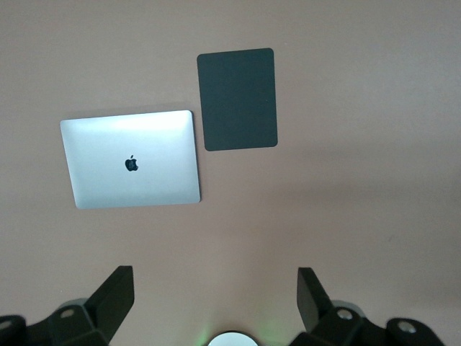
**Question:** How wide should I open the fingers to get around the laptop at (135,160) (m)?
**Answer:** It's about 0.209 metres across.

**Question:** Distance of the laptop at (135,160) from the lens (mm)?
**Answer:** Roughly 638 millimetres.

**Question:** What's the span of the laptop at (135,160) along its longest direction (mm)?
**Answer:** Approximately 303 millimetres.

